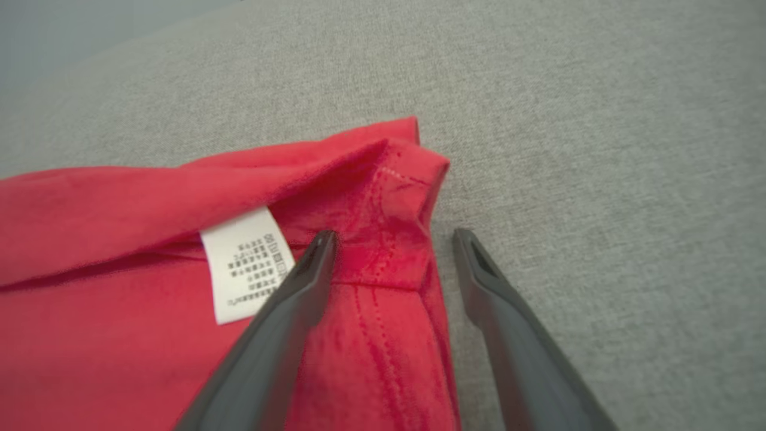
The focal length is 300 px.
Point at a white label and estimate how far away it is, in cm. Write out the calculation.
Pixel: (245, 263)
Opposite edges: (211, 279), (289, 248)
Apparent span = sqrt((289 - 211)^2 + (279 - 248)^2) = 84 px
Physical span: about 2.9 cm
Depth = focal length * physical span / apparent span = 300 * 2.9 / 84 = 10.4 cm
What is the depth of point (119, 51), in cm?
25.5
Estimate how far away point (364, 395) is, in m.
0.081
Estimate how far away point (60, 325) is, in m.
0.106
